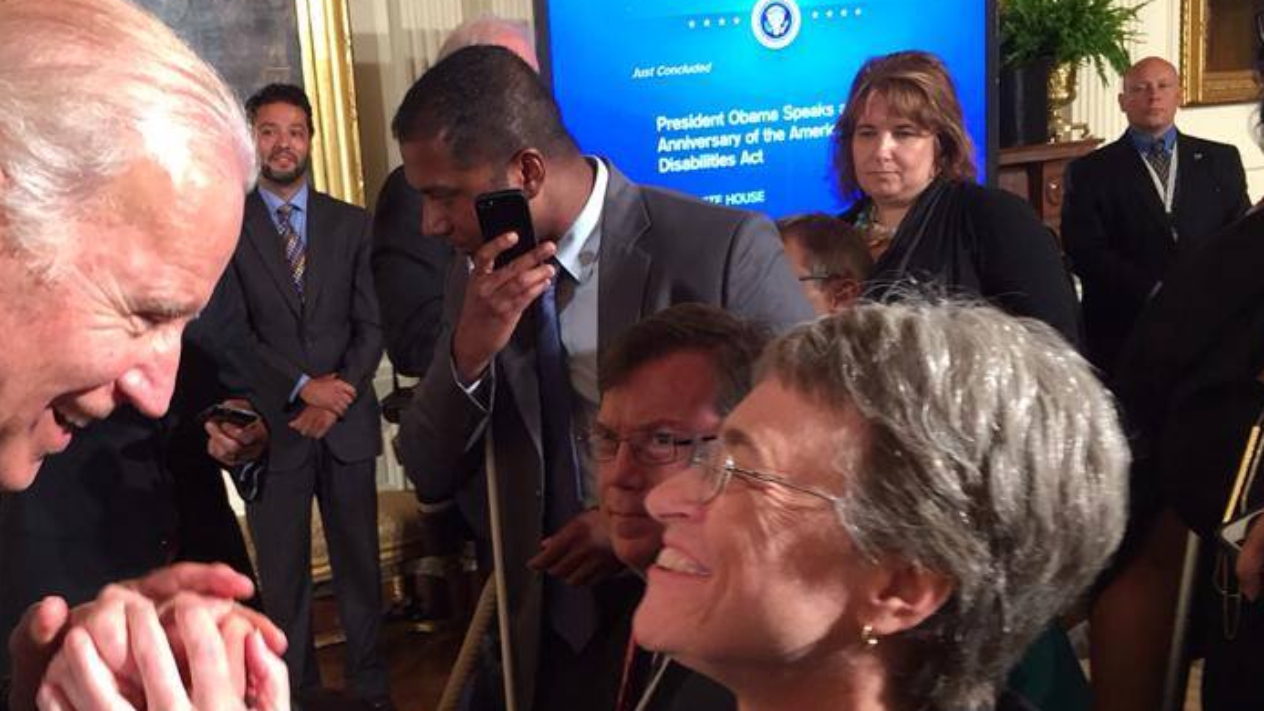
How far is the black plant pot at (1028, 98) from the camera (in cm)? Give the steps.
Opposite edges: (1025, 58), (1024, 146)
True size ≈ 39.1 cm
Apparent size = sqrt((1025 - 1024)^2 + (146 - 58)^2) = 88 px
Focal length ≈ 1490 px
Depth = focal length * true size / apparent size = 1490 * 39.1 / 88 = 662.0 cm
